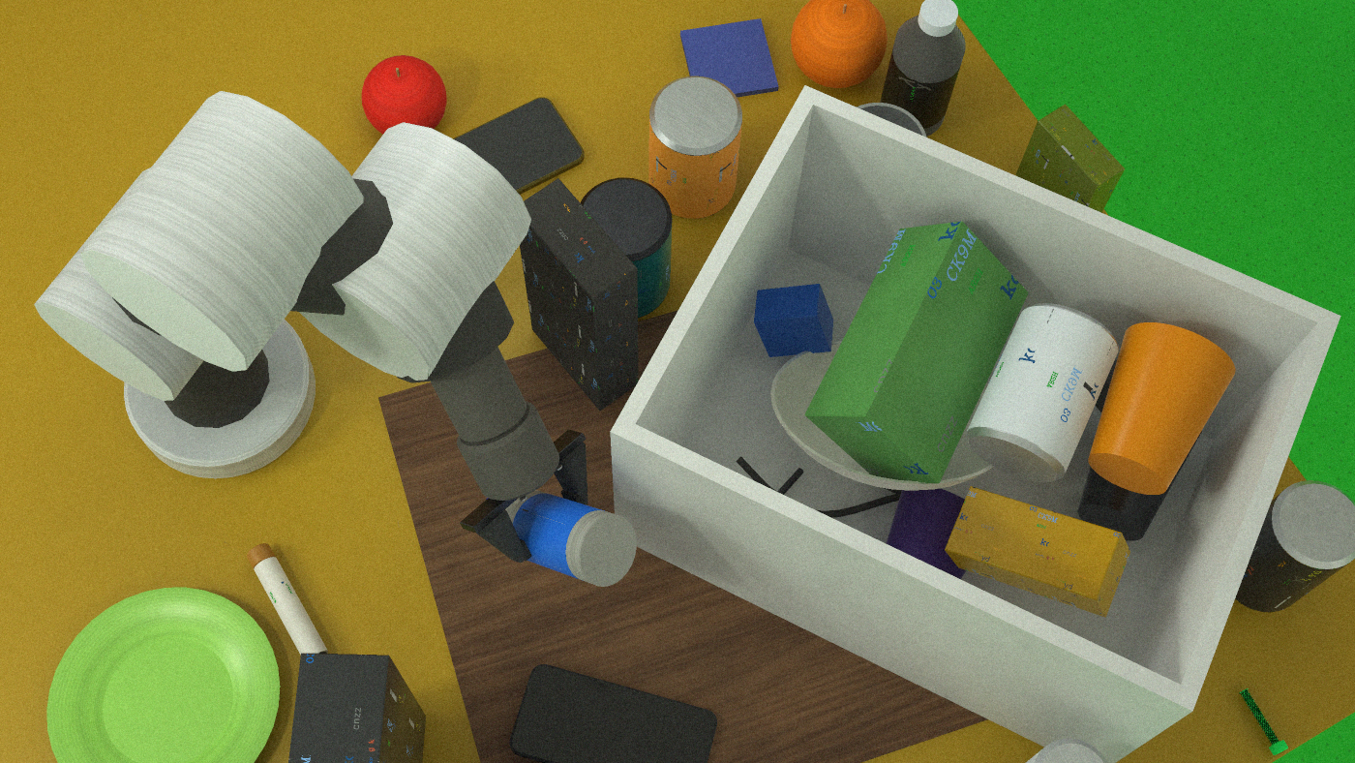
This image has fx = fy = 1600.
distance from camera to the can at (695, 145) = 4.1 ft
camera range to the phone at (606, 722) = 3.9 ft
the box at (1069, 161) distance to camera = 4.2 ft
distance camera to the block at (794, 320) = 4.1 ft
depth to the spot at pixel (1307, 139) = 7.9 ft
